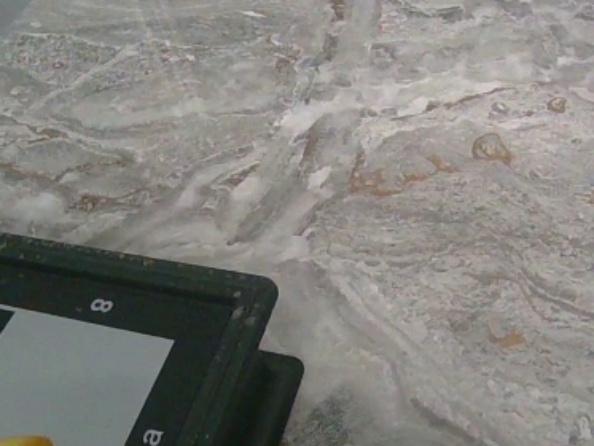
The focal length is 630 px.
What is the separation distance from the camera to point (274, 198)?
21.6cm

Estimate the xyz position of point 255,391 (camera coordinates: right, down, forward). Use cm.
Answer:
(-1.0, 4.2, 15.6)

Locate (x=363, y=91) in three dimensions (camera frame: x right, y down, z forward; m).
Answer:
(0.027, -0.052, 0.245)

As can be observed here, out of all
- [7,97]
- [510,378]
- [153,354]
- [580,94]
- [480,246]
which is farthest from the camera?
[7,97]

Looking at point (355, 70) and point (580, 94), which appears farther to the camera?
point (355, 70)

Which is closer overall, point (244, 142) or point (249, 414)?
point (249, 414)

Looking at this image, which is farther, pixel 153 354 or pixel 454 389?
pixel 454 389

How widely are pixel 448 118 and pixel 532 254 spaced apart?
0.221ft

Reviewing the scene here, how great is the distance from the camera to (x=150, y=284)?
14.7cm

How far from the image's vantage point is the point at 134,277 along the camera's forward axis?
149 mm

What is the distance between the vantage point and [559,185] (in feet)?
0.652

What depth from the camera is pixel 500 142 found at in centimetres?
21.6

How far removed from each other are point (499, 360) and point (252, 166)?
0.111 meters

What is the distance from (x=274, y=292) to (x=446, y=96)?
0.130m

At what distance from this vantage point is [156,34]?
11.62 inches

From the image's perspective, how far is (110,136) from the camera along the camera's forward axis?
253 millimetres

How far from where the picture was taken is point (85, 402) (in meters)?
0.132

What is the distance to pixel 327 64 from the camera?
0.261 meters

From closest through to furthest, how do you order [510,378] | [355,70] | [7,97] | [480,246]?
[510,378] < [480,246] < [355,70] < [7,97]

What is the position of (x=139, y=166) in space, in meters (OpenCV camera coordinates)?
(-0.058, -0.021, 0.238)

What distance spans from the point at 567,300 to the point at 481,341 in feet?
0.094

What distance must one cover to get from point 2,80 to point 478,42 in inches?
8.21

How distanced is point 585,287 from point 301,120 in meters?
0.120
